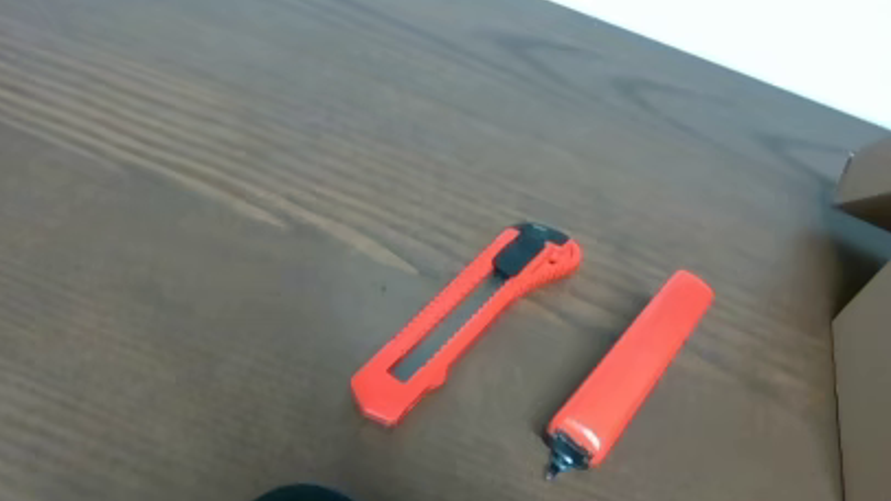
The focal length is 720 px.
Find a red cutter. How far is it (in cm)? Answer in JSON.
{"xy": [532, 253], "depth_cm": 32.6}
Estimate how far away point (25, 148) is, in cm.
30.5
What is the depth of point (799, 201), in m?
0.461
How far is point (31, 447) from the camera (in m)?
0.222
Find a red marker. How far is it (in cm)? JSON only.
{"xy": [580, 436], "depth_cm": 25.2}
